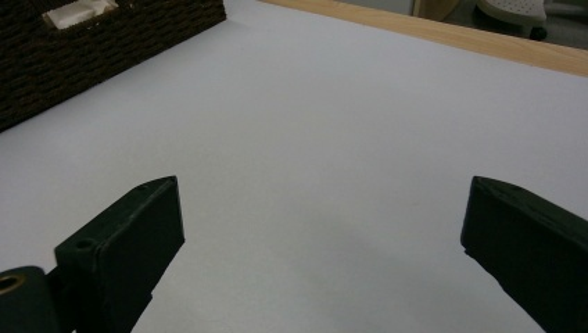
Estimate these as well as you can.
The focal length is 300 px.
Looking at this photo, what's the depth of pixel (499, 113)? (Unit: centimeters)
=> 26.4 cm
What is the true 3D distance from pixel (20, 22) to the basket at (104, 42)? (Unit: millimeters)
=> 75 mm
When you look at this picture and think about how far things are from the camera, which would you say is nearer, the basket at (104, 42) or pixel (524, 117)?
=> Pixel (524, 117)
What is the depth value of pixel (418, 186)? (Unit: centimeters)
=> 22.4 cm
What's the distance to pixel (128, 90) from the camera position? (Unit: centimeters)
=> 35.9 cm
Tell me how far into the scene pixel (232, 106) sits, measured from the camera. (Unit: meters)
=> 0.316 m
